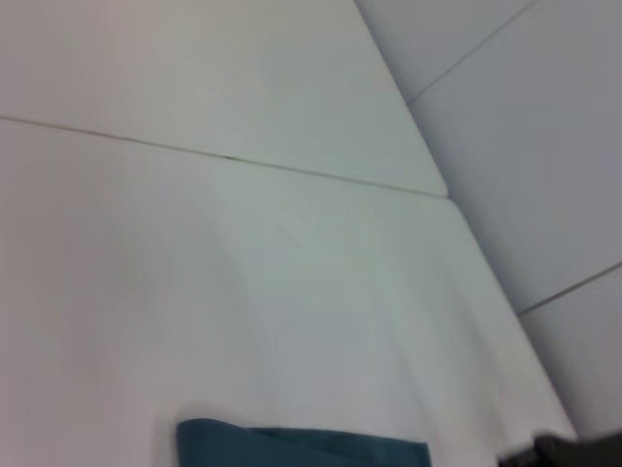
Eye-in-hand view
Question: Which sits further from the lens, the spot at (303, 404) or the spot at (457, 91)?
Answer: Of the spot at (457, 91) and the spot at (303, 404), the one sitting further away is the spot at (457, 91).

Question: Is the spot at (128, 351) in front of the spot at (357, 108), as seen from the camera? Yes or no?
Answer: yes

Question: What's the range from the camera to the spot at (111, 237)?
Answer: The spot at (111, 237) sits 41.5 cm from the camera.

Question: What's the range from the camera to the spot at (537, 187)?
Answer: The spot at (537, 187) lies at roughly 85.9 cm from the camera.

